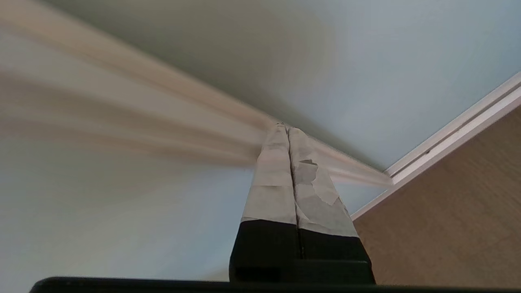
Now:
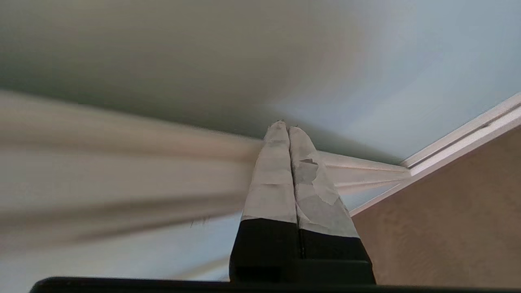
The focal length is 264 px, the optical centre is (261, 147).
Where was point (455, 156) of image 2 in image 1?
[408, 179]
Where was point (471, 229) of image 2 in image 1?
[428, 245]
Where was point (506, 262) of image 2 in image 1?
[459, 273]
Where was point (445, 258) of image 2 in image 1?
[409, 274]
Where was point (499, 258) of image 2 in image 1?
[453, 270]
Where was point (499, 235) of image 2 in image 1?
[451, 249]
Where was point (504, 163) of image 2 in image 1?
[448, 183]
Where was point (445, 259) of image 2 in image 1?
[409, 275]
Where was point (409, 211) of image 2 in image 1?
[374, 232]
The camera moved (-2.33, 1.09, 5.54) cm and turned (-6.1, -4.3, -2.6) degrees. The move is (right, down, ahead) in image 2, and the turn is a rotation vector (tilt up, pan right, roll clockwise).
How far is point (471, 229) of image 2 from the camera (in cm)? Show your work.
Match in image 1: (428, 245)
Lens distortion: small
Corrected for the turn = (428, 245) rotated by (6.1, 4.3, 2.6) degrees = (446, 226)
Shift in x = 446 - 471 = -25 px
Pixels from centre = 446 - 261 = 185 px
Depth = (focal length * move right - pixels from centre * move ahead) / shift = (264 * (-2.33) - 185 * 5.54) / (-25) = (-615.12 - 1024.9) / (-25) = -1640.02 / (-25) = 65.6 cm
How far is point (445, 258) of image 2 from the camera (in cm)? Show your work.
Match in image 1: (409, 274)
Lens distortion: small
Corrected for the turn = (409, 274) rotated by (6.1, 4.3, 2.6) degrees = (423, 253)
Shift in x = 423 - 445 = -22 px
Pixels from centre = 423 - 261 = 162 px
Depth = (focal length * move right - pixels from centre * move ahead) / shift = (264 * (-2.33) - 162 * 5.54) / (-22) = (-615.12 - 897.48) / (-22) = -1512.6 / (-22) = 68.8 cm
